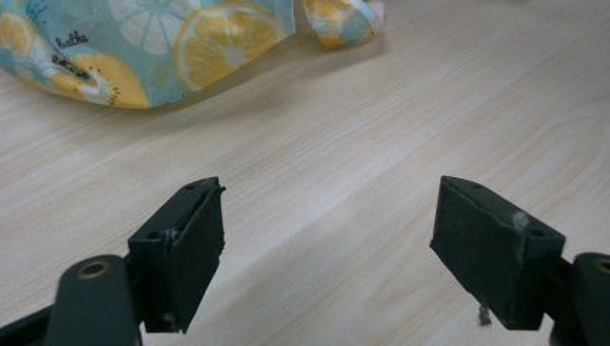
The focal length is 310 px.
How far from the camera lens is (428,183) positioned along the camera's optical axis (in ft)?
0.495

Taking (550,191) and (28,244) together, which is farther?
(550,191)

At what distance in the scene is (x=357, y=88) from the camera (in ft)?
0.597

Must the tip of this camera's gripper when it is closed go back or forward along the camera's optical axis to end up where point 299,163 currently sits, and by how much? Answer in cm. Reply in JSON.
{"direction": "forward", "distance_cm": 4.0}

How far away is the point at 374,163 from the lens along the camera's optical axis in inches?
6.11

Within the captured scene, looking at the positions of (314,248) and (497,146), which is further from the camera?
(497,146)

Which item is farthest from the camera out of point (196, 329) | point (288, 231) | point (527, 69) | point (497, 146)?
point (527, 69)

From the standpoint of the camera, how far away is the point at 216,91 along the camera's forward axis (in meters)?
0.174

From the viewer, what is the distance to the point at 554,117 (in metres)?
0.178

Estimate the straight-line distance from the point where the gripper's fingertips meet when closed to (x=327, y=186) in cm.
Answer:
3.5

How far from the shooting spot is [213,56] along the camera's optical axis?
146 millimetres

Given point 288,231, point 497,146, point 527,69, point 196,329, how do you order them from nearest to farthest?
point 196,329 < point 288,231 < point 497,146 < point 527,69

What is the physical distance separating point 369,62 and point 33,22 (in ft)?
0.563

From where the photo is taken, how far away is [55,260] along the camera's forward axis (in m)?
0.123

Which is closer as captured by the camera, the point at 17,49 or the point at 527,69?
the point at 17,49

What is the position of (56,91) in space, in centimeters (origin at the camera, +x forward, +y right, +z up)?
(14.5, -11.5, 3.8)

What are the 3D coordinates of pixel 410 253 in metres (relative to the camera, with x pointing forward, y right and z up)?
(0.133, 0.046, -0.034)

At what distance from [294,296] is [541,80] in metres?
0.201

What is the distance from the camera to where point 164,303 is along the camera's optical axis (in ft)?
0.203

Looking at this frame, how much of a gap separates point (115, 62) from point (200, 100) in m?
0.043

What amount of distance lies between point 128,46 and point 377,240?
14.1cm

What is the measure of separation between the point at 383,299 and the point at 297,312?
0.034m

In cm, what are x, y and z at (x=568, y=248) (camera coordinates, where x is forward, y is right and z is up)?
(13.7, 11.8, -3.4)

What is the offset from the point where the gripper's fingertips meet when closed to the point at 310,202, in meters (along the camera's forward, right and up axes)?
(0.030, -0.008, -0.007)

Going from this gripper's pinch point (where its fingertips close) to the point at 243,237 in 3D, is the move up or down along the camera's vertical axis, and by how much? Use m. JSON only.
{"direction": "down", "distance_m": 0.021}

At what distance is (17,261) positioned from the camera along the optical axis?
122mm

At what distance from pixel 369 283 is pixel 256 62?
5.47 inches
